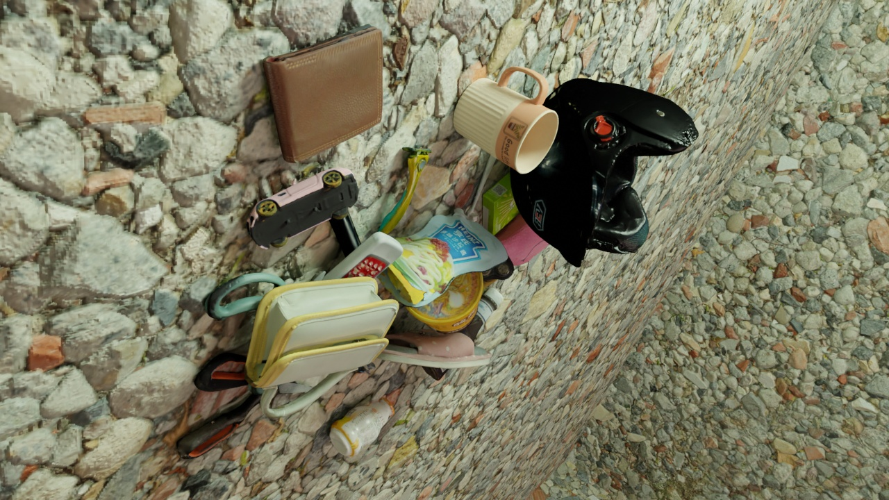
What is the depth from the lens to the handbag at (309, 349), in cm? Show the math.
Edges: (249, 345), (387, 345)
Actual span parallel to the image plane: about 16.0 cm
Span in pixels = 387 - 249 = 138 px
Focal length: about 640 px
Depth = focal length * actual span / span in pixels = 640 * 16.0 / 138 = 74.2 cm
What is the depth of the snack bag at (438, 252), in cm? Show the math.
Edges: (379, 278), (497, 239)
Actual span parallel to the image plane: about 16.7 cm
Span in pixels = sqrt((497 - 379)^2 + (278 - 239)^2) = 124 px
Depth = focal length * actual span / span in pixels = 640 * 16.7 / 124 = 86.2 cm
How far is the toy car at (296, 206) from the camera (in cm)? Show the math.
Edges: (247, 222), (352, 222)
Actual span parallel to the image plane: about 10.8 cm
Span in pixels = 352 - 247 = 105 px
Depth = focal length * actual span / span in pixels = 640 * 10.8 / 105 = 65.8 cm
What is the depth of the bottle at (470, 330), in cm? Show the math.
Edges: (499, 292), (430, 376)
Actual span parallel to the image plane: about 20.0 cm
Span in pixels = sqrt((499 - 430)^2 + (376 - 292)^2) = 109 px
Depth = focal length * actual span / span in pixels = 640 * 20.0 / 109 = 117.4 cm
